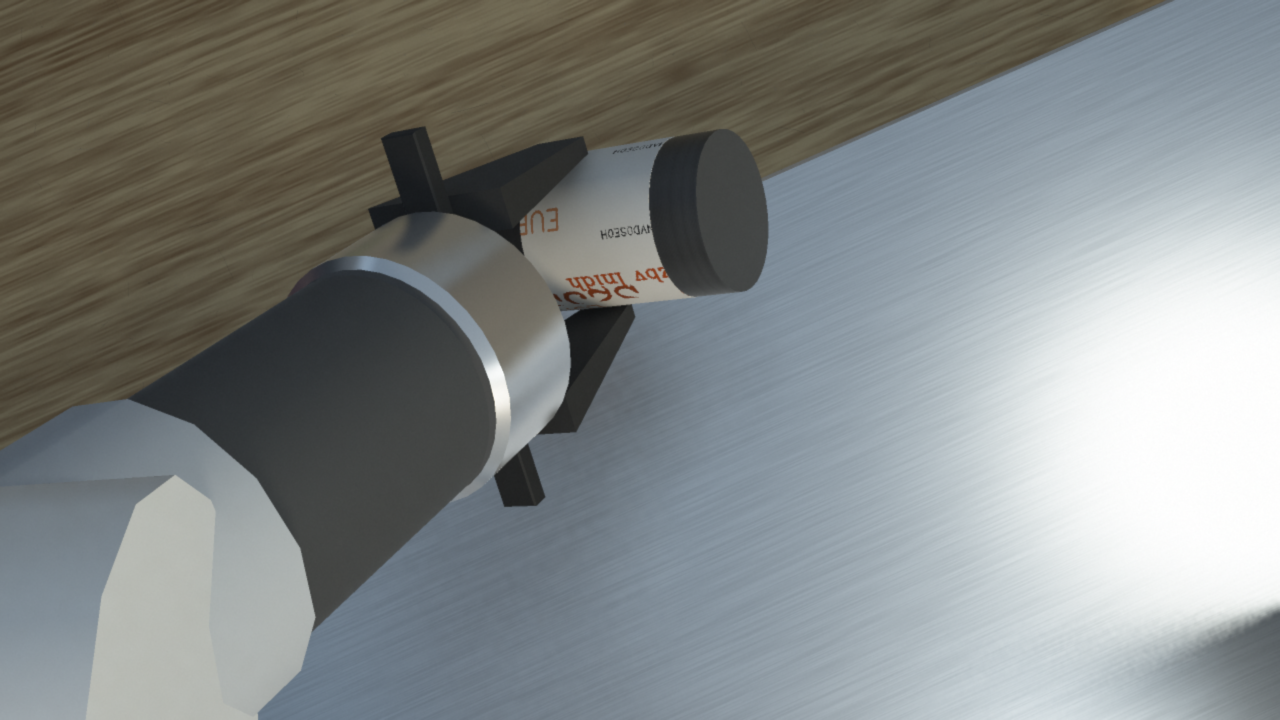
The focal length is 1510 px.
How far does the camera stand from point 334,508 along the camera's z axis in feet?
1.006

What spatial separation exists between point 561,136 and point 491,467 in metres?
1.104

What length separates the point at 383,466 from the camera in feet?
1.054

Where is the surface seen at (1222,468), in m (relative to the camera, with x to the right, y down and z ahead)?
(0.262, 0.049, 0.681)

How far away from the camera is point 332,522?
0.306 meters

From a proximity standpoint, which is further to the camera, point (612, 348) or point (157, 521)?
point (612, 348)

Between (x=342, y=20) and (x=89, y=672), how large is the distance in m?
1.317

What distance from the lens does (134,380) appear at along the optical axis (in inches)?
56.29

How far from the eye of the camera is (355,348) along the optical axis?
0.331 meters

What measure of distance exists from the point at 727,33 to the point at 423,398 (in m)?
1.171

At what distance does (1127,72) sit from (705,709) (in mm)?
348

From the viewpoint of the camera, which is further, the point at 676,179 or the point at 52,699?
the point at 676,179

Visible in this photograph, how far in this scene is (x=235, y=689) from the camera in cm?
27.7

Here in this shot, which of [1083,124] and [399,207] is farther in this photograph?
[1083,124]

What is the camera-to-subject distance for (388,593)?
2.226ft

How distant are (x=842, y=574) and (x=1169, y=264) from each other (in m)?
0.205

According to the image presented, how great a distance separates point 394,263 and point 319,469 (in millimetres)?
69

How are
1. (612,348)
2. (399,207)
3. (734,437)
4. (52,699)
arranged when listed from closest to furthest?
(52,699) < (399,207) < (612,348) < (734,437)

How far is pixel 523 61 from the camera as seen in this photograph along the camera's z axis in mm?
1454

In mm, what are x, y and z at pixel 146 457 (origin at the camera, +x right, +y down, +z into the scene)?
(-91, 18, 278)

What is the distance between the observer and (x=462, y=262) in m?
0.365

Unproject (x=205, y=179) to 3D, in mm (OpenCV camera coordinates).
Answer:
(-415, -172, 1446)

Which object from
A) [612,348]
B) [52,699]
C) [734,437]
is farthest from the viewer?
[734,437]
